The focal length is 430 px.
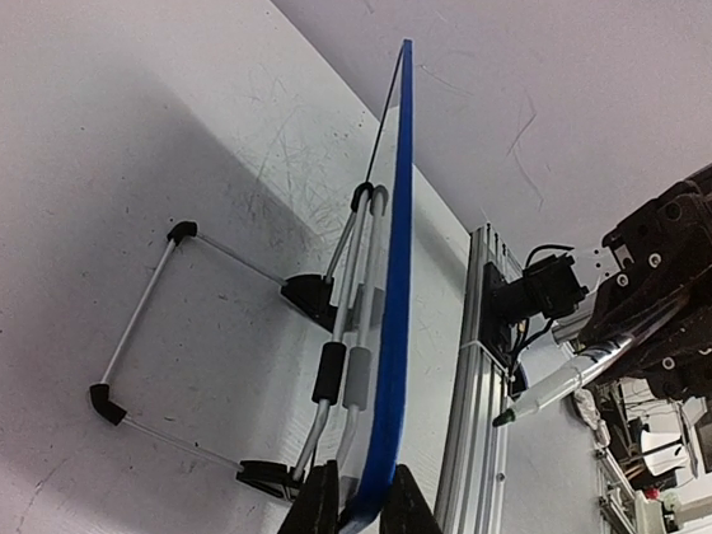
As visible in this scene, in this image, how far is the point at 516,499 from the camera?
1.549 ft

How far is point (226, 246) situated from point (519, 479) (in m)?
0.465

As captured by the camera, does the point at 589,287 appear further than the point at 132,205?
Yes

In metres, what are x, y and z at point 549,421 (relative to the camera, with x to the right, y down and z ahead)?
(0.330, 0.266, 0.659)

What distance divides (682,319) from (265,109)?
1.443 feet

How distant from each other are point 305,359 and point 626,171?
2.102 feet

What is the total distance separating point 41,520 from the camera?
0.153 meters

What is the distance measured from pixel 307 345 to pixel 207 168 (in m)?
0.173

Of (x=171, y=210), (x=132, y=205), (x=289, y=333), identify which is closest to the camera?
(x=132, y=205)

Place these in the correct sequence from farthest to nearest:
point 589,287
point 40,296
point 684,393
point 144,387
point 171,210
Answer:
point 589,287, point 171,210, point 144,387, point 40,296, point 684,393

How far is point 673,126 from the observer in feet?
1.875

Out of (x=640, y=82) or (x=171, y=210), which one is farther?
(x=640, y=82)

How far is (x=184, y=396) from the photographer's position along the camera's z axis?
0.830ft

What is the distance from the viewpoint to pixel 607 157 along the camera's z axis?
0.641 meters

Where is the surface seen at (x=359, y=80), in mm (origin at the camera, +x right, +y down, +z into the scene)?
(4, -311, 679)

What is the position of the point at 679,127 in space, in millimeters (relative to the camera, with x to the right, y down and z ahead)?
(551, -235, 568)

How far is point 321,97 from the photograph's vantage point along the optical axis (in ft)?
1.876

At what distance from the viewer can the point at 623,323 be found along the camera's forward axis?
13.6cm

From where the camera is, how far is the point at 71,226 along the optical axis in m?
0.238

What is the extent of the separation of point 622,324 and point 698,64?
2.233ft

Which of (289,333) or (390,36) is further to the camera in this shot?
(390,36)

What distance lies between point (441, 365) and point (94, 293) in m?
0.382

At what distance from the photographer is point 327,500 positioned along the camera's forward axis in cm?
7.5
